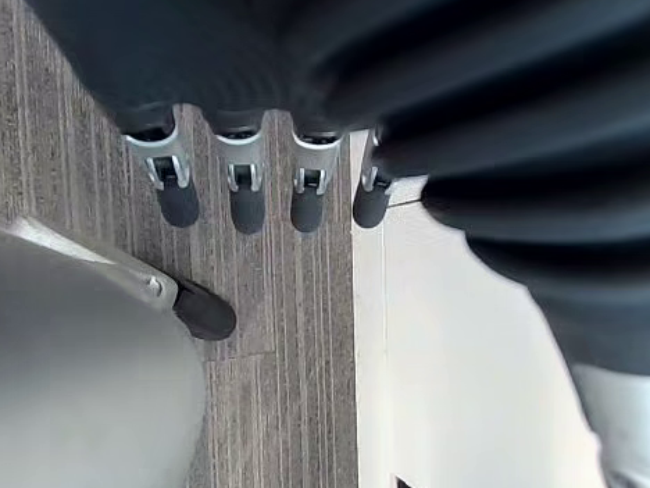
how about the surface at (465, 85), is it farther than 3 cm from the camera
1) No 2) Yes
2

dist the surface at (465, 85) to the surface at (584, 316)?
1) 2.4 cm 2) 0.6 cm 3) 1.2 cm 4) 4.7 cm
4

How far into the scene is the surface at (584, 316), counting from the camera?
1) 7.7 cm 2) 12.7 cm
1

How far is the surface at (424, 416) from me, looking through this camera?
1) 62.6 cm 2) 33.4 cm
1

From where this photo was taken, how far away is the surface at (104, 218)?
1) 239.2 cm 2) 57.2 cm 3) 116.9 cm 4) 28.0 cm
2

